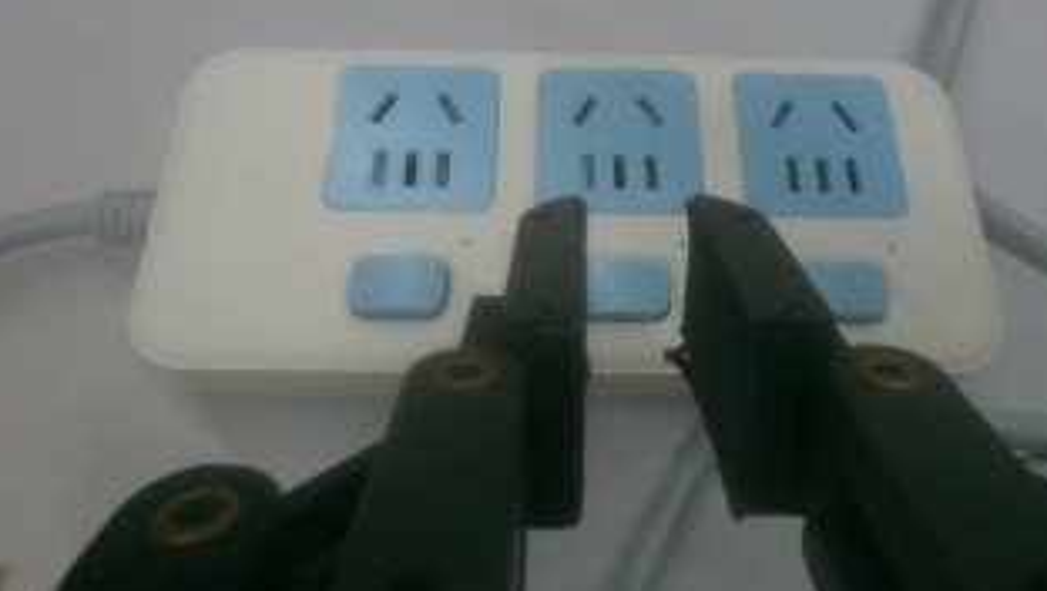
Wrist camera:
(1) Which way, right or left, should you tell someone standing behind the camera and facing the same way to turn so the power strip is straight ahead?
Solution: Left
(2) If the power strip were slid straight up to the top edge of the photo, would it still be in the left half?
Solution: Yes
